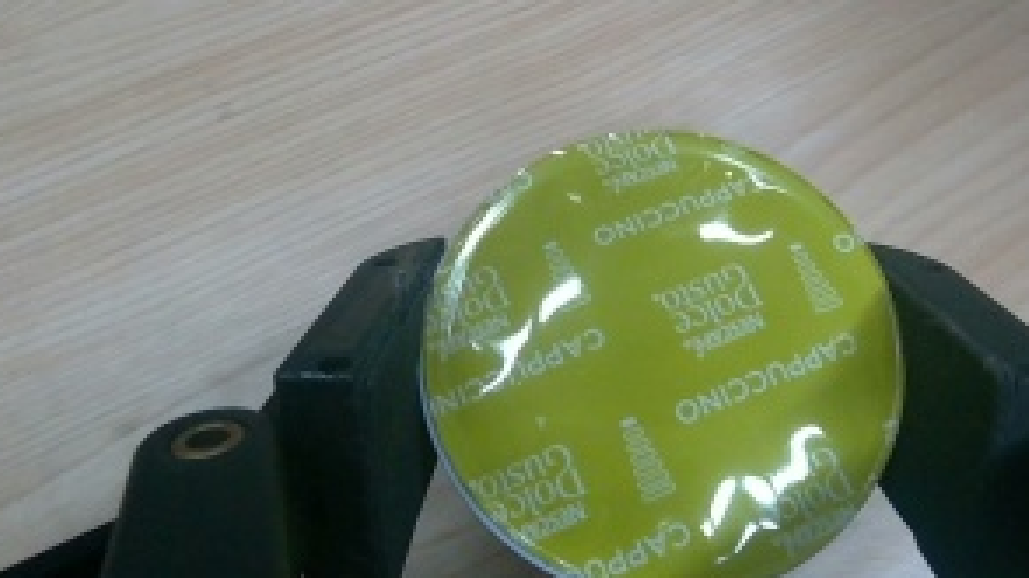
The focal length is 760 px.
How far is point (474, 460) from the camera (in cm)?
7.9
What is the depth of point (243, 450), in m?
0.07
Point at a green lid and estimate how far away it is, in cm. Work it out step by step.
Pixel: (663, 359)
Edge pixels: (425, 366), (901, 366)
Size in pixels = 901 - 425 = 476 px
Real size: about 5.3 cm
Distance = focal length * real size / size in pixels = 760 * 5.3 / 476 = 8.5 cm
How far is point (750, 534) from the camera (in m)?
0.08
